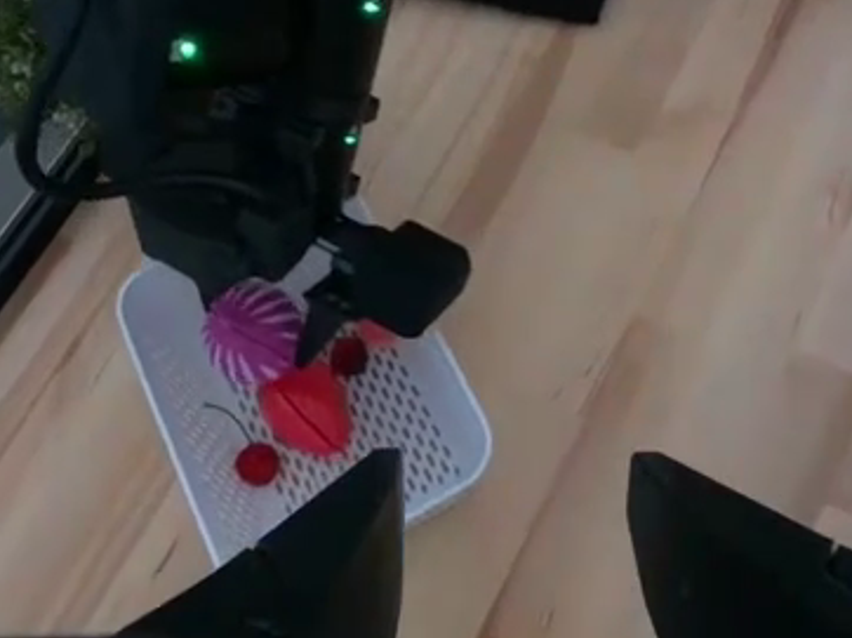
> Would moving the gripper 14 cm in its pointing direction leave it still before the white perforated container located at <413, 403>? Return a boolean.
True
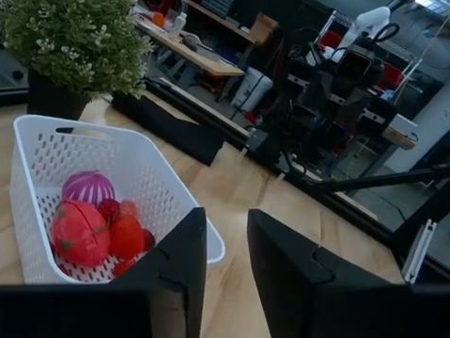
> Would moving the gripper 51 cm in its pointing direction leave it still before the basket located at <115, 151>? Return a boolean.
False
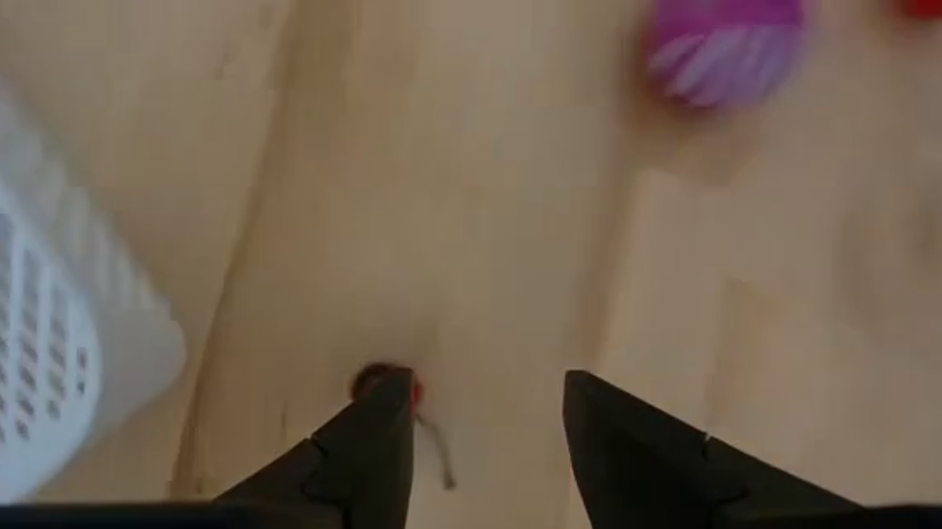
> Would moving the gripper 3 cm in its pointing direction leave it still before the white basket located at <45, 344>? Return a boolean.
True
